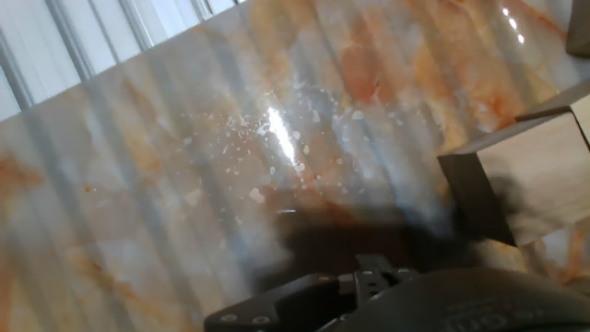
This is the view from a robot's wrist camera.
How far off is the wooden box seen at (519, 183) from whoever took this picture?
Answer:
Estimated at 234 millimeters.
